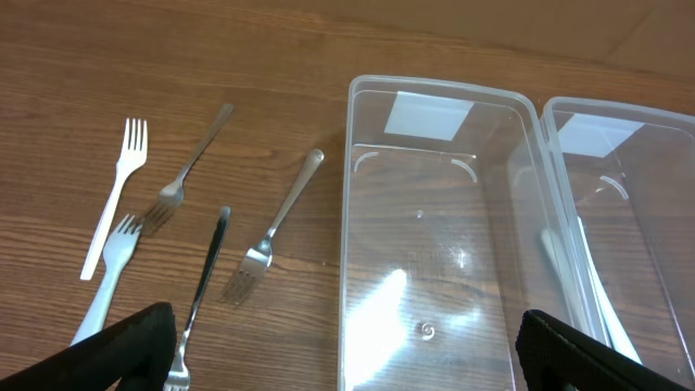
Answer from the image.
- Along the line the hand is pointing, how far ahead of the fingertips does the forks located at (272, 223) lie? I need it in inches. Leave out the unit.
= 9.5
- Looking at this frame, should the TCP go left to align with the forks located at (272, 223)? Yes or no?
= Yes
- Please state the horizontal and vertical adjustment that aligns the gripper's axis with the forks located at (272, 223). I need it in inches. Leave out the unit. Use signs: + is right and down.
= -3.1, 4.4
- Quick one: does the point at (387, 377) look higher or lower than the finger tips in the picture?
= Lower
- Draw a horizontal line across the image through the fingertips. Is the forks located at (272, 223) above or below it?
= Above
